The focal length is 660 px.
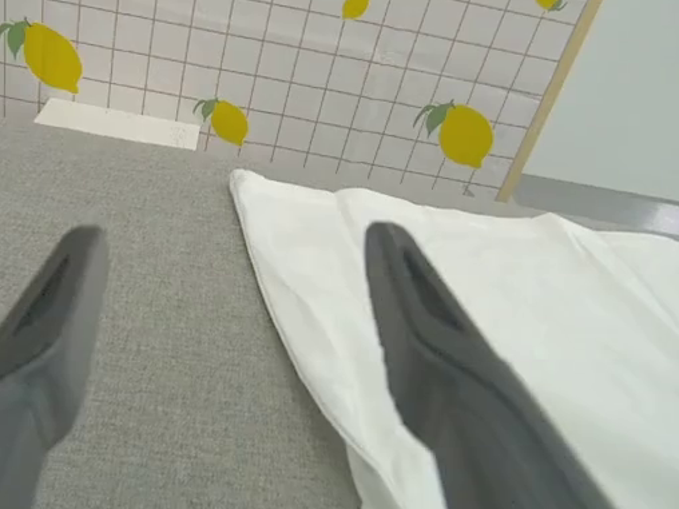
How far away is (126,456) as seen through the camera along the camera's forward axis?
210 mm

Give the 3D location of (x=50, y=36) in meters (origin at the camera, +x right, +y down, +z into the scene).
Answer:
(-0.374, -0.284, 0.787)

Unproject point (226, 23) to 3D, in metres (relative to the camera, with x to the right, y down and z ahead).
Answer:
(-0.142, -0.295, 0.808)

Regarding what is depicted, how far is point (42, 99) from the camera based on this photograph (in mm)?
838

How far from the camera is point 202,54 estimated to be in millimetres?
828

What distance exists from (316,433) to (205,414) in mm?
40

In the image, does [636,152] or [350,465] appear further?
[636,152]

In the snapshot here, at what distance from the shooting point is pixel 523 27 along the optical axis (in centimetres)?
86.1

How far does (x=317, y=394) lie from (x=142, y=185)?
17.1cm

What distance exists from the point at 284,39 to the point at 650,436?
0.670m

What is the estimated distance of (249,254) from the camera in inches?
12.65

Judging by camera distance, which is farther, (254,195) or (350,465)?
(254,195)

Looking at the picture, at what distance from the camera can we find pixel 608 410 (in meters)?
0.297

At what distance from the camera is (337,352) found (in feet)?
0.899

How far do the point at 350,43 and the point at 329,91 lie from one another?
0.231ft

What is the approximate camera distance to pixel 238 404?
0.790 ft

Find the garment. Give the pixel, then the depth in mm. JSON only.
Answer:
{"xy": [626, 384], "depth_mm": 315}

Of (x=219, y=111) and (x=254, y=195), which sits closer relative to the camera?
(x=254, y=195)
